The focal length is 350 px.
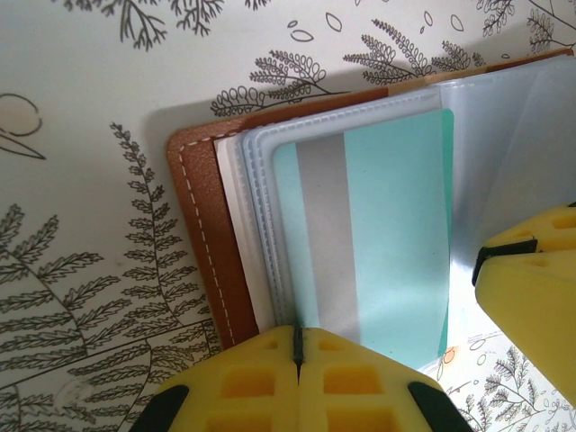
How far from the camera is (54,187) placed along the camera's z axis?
2.60 inches

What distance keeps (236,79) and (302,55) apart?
1.9cm

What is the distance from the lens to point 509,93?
0.119 m

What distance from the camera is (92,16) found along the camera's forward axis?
6.3 cm

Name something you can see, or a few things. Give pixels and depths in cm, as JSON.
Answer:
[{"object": "card holder", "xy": [202, 261], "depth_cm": 8.2}]

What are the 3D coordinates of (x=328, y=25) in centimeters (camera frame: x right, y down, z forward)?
(0.9, -4.8, 8.7)

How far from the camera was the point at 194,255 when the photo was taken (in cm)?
8.1

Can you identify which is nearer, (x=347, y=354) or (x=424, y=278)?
(x=347, y=354)

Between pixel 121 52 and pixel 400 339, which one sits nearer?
pixel 121 52

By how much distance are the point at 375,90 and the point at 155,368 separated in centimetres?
9.2

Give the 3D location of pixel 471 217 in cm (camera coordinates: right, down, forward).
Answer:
(6.4, 0.0, 12.4)

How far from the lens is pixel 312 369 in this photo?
0.069 metres

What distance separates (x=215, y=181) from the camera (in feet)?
0.253

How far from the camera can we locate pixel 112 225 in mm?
72

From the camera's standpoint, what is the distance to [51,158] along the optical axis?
0.213 feet

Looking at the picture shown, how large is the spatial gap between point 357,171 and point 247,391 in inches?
2.23

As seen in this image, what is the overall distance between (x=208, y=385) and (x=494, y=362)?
0.531 ft

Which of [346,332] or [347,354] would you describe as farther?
[346,332]
